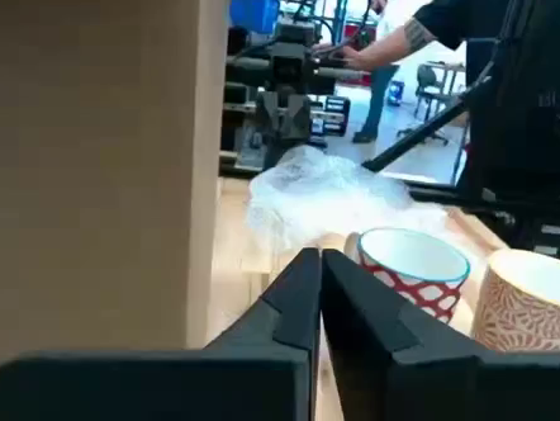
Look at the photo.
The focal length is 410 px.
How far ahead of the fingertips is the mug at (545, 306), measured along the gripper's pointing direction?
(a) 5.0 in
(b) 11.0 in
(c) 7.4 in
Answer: a
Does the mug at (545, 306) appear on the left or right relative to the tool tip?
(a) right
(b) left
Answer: a
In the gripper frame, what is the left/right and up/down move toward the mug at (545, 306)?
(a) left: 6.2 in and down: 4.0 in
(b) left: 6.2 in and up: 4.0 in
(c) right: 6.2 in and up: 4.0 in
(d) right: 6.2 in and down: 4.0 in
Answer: d
